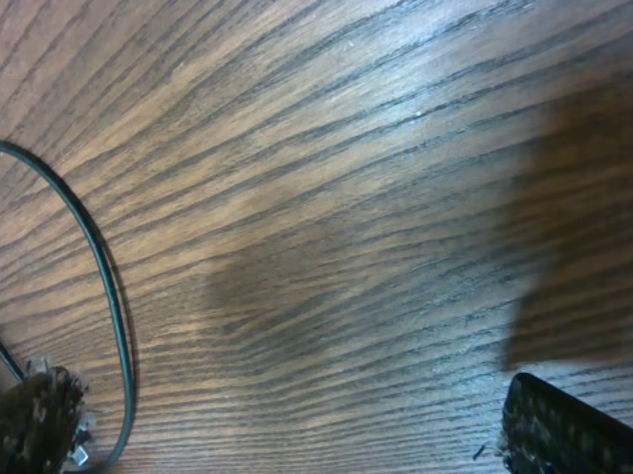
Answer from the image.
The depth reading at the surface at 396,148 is 101 mm.
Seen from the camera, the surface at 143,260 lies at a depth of 144 mm.
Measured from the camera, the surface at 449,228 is 103 mm away.
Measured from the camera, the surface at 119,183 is 137 mm away.
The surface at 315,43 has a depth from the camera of 100 mm.
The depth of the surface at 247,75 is 109 mm.
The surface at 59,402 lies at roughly 83 mm from the camera.
